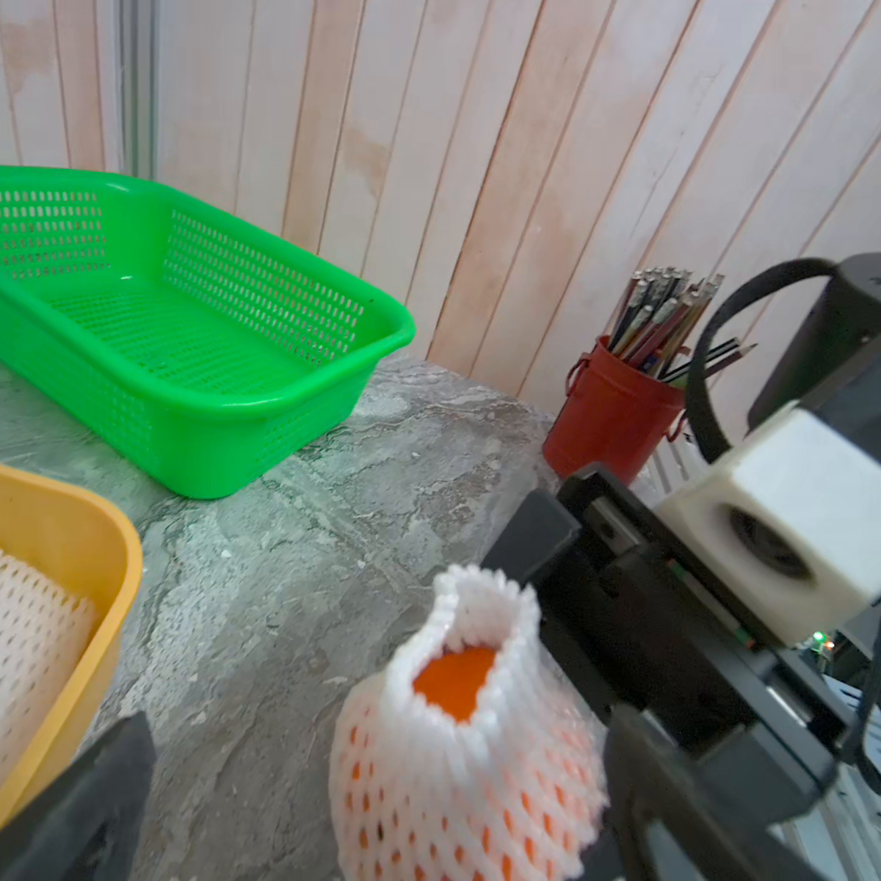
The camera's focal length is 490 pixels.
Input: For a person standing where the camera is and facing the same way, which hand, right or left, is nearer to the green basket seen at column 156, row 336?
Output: Left
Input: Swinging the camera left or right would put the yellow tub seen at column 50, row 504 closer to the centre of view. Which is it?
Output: Left
